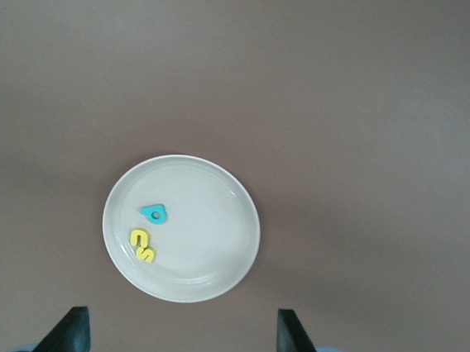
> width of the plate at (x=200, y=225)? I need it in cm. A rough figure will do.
20 centimeters
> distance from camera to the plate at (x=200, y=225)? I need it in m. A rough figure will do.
0.42 meters
